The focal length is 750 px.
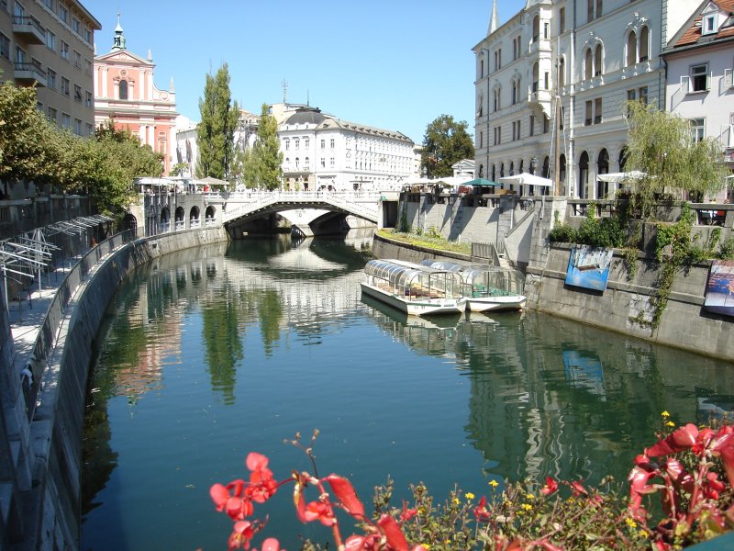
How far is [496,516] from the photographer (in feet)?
22.2

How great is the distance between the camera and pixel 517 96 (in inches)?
2362

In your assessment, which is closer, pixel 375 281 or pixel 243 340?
pixel 243 340

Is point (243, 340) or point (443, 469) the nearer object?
point (443, 469)

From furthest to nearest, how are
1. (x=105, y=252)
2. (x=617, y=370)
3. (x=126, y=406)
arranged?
(x=105, y=252) → (x=617, y=370) → (x=126, y=406)

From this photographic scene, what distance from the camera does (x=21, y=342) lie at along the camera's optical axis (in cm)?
1838

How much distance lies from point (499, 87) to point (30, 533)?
196 ft

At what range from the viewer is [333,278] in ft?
175

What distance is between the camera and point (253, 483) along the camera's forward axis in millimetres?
4773

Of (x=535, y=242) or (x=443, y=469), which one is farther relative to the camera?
(x=535, y=242)

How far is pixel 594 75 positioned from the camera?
47000 mm

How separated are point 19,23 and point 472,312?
3306 centimetres

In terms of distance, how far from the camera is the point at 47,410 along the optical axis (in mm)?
14727

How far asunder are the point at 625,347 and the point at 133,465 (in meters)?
19.7

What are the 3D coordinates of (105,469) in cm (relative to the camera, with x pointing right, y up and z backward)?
(-607, -450, -1742)

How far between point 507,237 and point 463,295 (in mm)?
7325

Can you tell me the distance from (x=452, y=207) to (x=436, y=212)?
4425 millimetres

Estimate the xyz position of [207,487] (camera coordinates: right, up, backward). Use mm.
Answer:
(-3486, -4632, -16469)

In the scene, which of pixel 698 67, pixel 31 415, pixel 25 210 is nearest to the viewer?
pixel 31 415

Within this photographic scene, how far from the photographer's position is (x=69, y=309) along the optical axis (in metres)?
25.2

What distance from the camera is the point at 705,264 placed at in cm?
2778

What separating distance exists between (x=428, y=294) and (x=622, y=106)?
15867 millimetres

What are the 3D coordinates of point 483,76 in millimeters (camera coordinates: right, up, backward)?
(10737, 18376, -69562)
